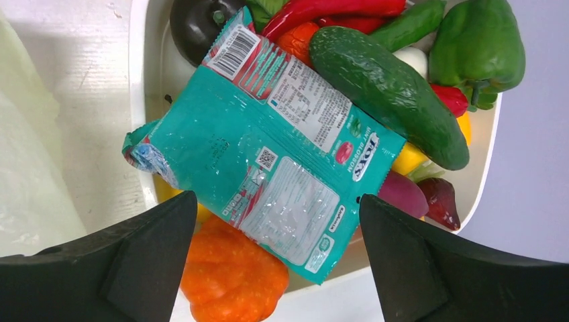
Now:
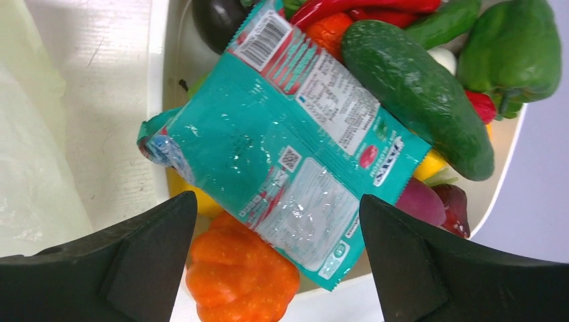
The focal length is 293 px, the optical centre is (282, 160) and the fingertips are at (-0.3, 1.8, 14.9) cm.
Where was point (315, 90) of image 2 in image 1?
[286, 93]
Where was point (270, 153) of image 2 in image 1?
[247, 154]
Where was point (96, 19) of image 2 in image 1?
[84, 45]
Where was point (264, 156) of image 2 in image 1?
[242, 157]
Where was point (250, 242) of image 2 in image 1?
[236, 240]
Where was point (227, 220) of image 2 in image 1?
[215, 220]
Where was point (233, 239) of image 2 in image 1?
[219, 237]
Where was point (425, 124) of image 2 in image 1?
[396, 118]
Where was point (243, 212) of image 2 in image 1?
[225, 211]
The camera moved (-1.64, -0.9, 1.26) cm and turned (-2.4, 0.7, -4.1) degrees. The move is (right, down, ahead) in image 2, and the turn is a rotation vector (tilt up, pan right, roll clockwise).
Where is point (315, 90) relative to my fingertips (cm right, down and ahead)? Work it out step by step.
In image 1: (286, 93)
Lens distortion: small
Without the rotation = (286, 93) rotated by (2.4, -0.7, 4.1) degrees = (288, 80)
Disparity in x = 288 - 315 = -27 px
Pixels from centre = 288 - 282 = 6 px
Depth = (focal length * move right - pixels from centre * move ahead) / disparity = (293 * (-1.64) - 6 * 1.26) / (-27) = (-480.52 - 7.56) / (-27) = -488.08 / (-27) = 18.1 cm
Right of the camera = (x - centre x) * depth / focal length = (315 - 282) * 18.1 / 293 = 2.0 cm
Down from the camera = (y - centre y) * depth / focal length = (90 - 160) * 18.1 / 293 = -4.3 cm
Offset = (right, down, depth) - fingertips = (2.0, -4.3, 18.1) - (-0.3, 1.8, 14.9) = (2.3, -6.1, 3.2) cm
Would the fingertips close on that exact spot? no
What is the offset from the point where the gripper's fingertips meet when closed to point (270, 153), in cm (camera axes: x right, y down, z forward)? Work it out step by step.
In image 1: (247, 154)
Lens distortion: small
Without the rotation = (247, 154) rotated by (2.4, -0.7, 4.1) degrees = (244, 139)
Disparity in x = 244 - 270 = -26 px
Pixels from centre = 244 - 282 = -38 px
Depth = (focal length * move right - pixels from centre * move ahead) / disparity = (293 * (-1.64) - (-38) * 1.26) / (-26) = (-480.52 - (-47.88)) / (-26) = -432.64 / (-26) = 16.6 cm
Right of the camera = (x - centre x) * depth / focal length = (270 - 282) * 16.6 / 293 = -0.7 cm
Down from the camera = (y - centre y) * depth / focal length = (153 - 160) * 16.6 / 293 = -0.4 cm
Offset = (right, down, depth) - fingertips = (-0.7, -0.4, 16.6) - (-0.3, 1.8, 14.9) = (-0.4, -2.2, 1.7) cm
Would the fingertips close on that exact spot? no
